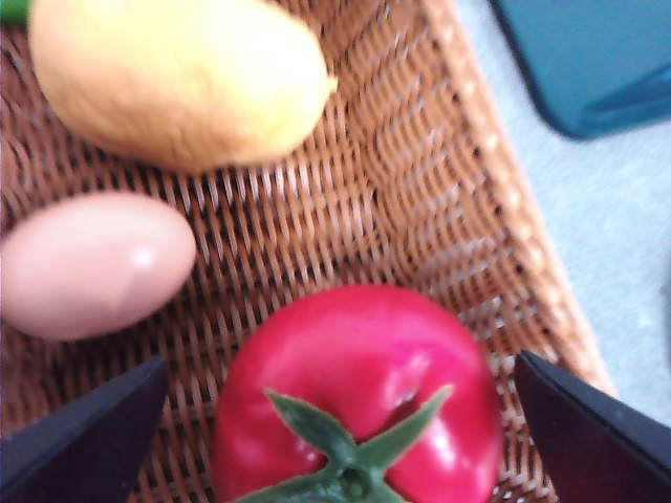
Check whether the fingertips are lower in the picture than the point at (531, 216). yes
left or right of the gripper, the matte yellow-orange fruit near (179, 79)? left
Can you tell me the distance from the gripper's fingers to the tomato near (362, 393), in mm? 13 millimetres
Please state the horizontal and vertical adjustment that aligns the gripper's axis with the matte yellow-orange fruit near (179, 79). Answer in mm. left by 50 millimetres and up by 69 millimetres
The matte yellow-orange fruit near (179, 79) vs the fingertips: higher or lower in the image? higher
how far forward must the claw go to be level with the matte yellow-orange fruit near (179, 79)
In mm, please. 47 millimetres
